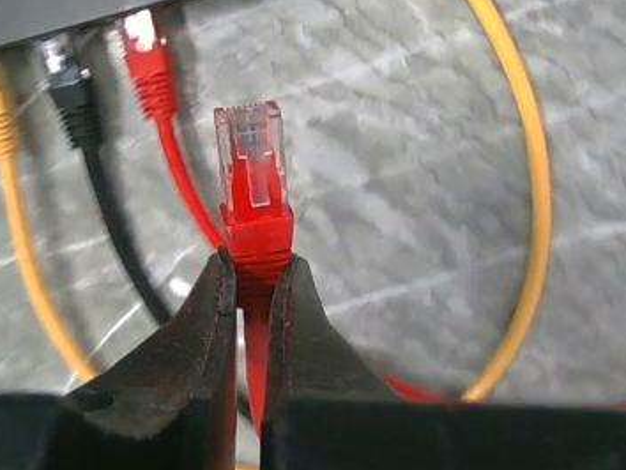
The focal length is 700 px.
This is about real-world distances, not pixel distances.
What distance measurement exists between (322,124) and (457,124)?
0.04 m

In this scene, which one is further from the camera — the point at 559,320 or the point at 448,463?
the point at 559,320

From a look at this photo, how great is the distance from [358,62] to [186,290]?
3.98 inches

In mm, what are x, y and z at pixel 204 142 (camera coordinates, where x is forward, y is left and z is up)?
(234, 37, 32)

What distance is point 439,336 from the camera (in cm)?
24.5

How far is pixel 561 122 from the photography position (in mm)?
219

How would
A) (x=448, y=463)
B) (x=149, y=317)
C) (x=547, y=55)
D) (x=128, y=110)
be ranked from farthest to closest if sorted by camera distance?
1. (x=149, y=317)
2. (x=128, y=110)
3. (x=547, y=55)
4. (x=448, y=463)

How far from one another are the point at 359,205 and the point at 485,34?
0.07 metres

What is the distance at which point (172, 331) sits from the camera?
0.10 meters

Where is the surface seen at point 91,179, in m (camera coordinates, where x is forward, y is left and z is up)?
(0.233, 0.076, 0.019)

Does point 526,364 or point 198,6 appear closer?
point 198,6

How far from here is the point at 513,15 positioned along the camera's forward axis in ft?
0.69

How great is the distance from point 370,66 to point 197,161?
0.219 ft

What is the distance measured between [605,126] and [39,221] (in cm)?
19.6

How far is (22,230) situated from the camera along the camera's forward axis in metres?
0.24

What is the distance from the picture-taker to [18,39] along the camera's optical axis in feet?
0.67

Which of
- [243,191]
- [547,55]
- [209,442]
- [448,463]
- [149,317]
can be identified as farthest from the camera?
[149,317]

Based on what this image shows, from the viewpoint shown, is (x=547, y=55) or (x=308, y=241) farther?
(x=308, y=241)

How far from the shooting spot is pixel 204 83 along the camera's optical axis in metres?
0.23

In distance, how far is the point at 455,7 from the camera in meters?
0.21

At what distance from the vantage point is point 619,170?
0.725ft

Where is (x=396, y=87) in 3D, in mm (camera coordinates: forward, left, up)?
(221, -27, 47)

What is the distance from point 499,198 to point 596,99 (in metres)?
0.04
